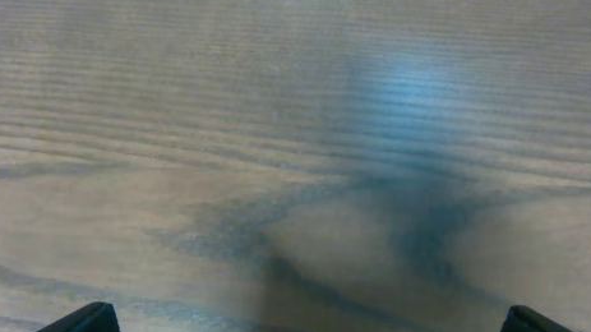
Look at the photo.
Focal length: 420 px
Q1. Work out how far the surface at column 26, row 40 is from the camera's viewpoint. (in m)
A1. 0.267 meters.

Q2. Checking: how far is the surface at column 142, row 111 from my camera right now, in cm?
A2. 24.0 centimeters.

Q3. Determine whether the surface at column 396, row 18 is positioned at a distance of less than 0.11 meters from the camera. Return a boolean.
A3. False

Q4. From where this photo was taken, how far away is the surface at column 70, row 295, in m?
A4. 0.200 meters.

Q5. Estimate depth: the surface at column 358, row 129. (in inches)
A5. 8.9 inches.

